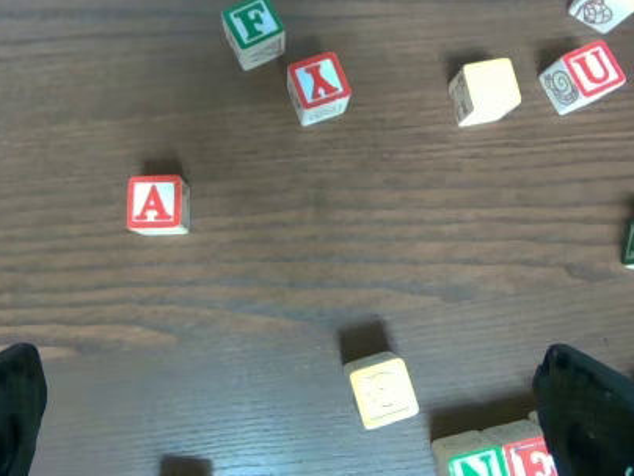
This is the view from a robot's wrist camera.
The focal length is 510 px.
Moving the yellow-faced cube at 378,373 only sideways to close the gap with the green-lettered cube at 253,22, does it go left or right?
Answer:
left
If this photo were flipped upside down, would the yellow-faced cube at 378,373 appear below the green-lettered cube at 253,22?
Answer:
no
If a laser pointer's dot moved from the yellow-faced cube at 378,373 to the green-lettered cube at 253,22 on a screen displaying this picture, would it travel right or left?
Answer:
left
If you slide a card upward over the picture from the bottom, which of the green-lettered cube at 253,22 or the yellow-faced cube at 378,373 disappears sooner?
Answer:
the yellow-faced cube
